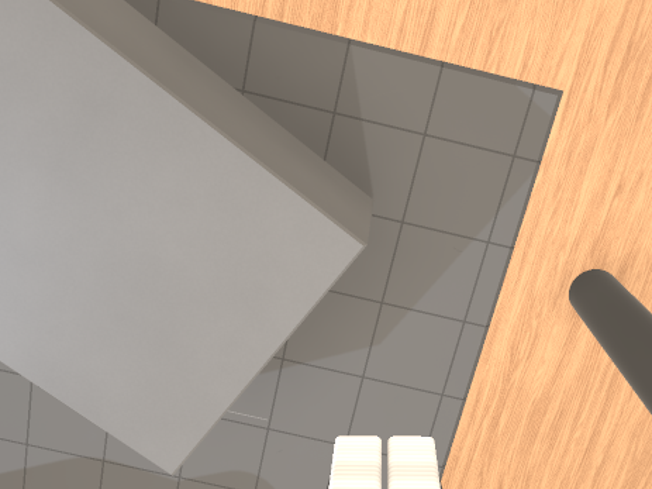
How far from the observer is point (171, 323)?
18.5 cm

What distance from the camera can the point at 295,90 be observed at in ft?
0.730

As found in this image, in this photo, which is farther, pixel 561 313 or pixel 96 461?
pixel 561 313

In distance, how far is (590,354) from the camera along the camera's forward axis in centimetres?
114.5

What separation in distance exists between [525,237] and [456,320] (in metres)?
0.910

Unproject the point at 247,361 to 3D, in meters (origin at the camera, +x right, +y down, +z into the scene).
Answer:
(-0.023, 0.034, 0.186)

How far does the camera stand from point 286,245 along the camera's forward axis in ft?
0.574

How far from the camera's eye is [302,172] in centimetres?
19.0

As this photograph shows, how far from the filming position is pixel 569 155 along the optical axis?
1.051 m

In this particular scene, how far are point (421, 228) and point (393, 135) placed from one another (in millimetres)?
35

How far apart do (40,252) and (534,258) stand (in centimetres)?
102.7

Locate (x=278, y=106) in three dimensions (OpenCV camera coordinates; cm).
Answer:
(-1.7, -4.8, 22.5)

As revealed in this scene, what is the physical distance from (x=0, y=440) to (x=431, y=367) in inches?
7.22

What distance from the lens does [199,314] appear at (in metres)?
0.183

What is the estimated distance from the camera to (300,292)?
17.8cm
